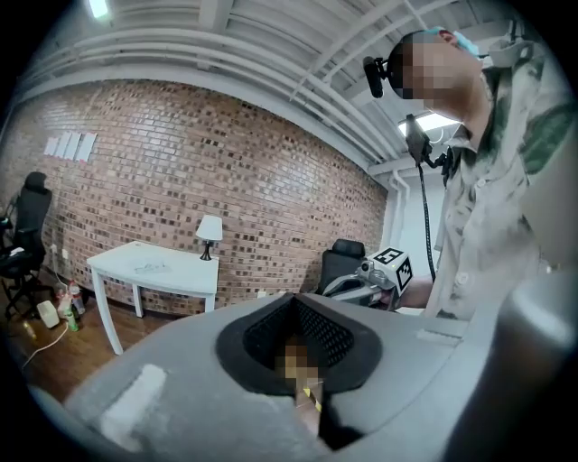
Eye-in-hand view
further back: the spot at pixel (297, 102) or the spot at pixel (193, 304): The spot at pixel (297, 102).
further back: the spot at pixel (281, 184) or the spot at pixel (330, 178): The spot at pixel (330, 178).
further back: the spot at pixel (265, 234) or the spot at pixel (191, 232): The spot at pixel (265, 234).
